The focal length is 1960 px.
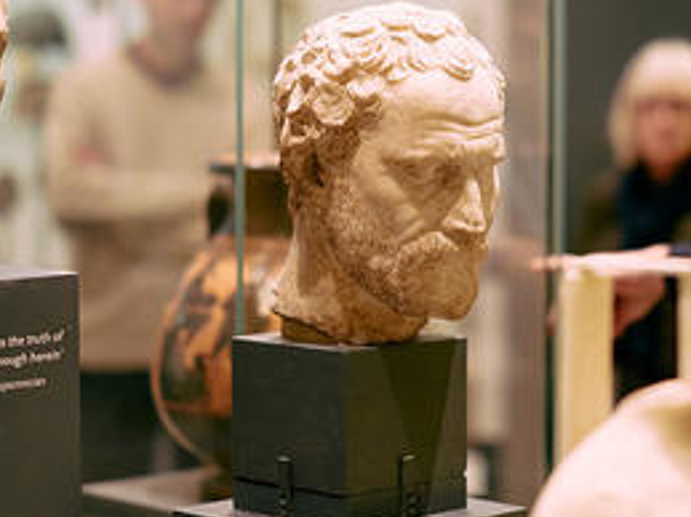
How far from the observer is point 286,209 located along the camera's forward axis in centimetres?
294

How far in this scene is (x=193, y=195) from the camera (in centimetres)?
344

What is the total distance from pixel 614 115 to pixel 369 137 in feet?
10.8

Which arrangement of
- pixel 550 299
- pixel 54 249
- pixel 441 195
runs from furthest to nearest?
pixel 54 249, pixel 550 299, pixel 441 195

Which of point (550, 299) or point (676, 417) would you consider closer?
point (676, 417)

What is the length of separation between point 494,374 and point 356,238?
291 centimetres

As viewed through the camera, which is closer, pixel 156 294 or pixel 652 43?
pixel 156 294

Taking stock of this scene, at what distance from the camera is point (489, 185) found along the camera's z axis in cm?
258

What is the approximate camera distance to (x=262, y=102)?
3.29 meters

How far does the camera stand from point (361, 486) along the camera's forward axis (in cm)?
259

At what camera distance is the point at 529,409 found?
5275 mm

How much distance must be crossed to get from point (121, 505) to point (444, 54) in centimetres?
109

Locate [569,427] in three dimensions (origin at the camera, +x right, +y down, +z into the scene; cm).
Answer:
(24, 18, 208)

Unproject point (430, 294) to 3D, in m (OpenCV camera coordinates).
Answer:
(0.11, 0.05, 2.55)

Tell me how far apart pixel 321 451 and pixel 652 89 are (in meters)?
3.24

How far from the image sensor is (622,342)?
508 centimetres

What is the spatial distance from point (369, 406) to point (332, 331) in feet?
0.38

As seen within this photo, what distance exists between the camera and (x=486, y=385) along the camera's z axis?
5451mm

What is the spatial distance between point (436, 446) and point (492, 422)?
2.59 m

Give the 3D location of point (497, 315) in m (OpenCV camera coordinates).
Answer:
(0.38, 0.14, 4.86)

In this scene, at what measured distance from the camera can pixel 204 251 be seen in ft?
10.7

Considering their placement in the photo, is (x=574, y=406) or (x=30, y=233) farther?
(x=30, y=233)

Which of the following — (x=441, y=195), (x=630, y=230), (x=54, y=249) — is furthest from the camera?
(x=630, y=230)
